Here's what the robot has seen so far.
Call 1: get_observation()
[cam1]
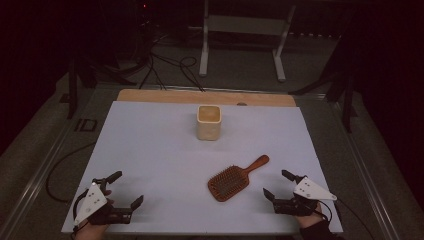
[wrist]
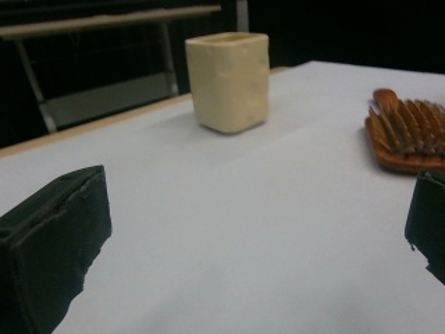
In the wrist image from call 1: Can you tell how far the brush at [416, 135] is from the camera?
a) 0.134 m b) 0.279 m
b)

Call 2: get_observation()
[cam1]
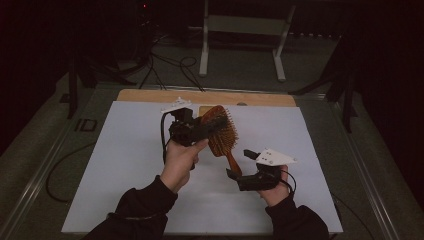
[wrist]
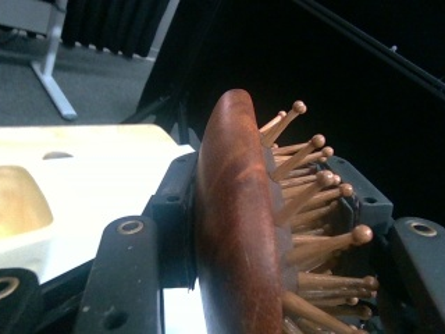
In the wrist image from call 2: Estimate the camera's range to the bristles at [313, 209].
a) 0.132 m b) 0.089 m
b)

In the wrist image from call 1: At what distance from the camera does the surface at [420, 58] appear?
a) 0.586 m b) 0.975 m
b)

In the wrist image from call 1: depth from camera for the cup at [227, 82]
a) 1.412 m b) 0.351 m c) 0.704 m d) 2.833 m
b)

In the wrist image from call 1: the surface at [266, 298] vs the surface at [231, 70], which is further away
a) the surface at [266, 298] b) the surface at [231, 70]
b)

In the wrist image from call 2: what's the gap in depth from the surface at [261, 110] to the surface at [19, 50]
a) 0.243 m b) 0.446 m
b)

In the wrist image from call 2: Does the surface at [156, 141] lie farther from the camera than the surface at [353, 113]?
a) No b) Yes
a)

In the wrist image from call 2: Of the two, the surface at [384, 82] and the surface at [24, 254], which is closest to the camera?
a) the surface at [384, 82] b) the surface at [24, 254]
b)

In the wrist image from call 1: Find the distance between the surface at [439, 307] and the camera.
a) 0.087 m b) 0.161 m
b)

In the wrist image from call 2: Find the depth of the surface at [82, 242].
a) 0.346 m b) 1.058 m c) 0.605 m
a)

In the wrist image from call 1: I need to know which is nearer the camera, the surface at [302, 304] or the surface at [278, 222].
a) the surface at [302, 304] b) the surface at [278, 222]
a)

